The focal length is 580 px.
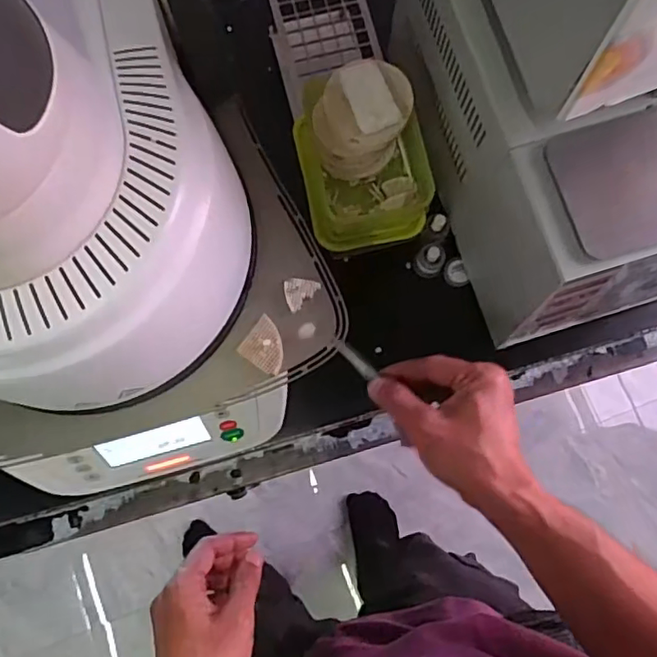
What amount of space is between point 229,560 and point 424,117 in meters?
0.464

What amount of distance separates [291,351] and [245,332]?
41 millimetres

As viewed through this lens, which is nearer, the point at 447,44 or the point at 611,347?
the point at 447,44

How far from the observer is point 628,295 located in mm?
575

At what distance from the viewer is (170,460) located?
55.4 cm

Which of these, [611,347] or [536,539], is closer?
[536,539]

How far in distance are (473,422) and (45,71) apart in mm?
317

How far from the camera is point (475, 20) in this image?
0.452 m

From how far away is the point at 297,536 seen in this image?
1.263m

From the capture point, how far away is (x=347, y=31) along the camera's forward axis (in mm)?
604

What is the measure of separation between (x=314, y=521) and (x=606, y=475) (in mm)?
657

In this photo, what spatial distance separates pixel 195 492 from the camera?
59.8 cm

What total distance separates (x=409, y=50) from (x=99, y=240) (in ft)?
1.339

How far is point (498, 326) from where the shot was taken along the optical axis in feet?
1.933

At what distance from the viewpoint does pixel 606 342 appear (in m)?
0.636

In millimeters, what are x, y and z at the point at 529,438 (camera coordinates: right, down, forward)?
(454, 250, 1317)

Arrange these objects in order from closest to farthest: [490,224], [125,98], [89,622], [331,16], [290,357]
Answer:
[125,98] < [290,357] < [490,224] < [331,16] < [89,622]

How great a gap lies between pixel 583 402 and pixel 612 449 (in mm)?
118

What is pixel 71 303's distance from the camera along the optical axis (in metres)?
0.325

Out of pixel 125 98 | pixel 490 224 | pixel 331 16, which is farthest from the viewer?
pixel 331 16

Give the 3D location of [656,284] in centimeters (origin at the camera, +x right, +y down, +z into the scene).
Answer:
(31.7, -4.2, 56.3)

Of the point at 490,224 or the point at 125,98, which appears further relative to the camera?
the point at 490,224

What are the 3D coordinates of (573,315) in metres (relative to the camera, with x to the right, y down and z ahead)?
(0.242, -0.013, 0.577)
